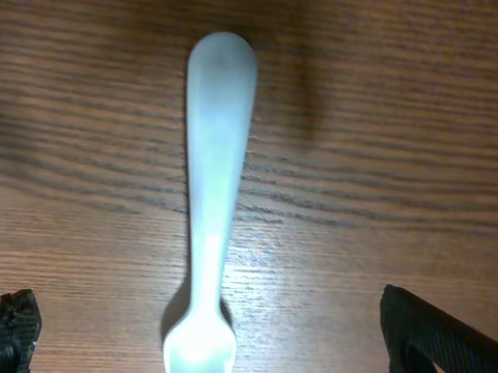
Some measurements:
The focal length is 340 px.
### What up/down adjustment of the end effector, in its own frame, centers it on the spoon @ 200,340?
51 millimetres down

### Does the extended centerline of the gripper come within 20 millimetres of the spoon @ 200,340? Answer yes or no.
no

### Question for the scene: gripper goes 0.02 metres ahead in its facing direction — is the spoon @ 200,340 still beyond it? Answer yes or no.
yes

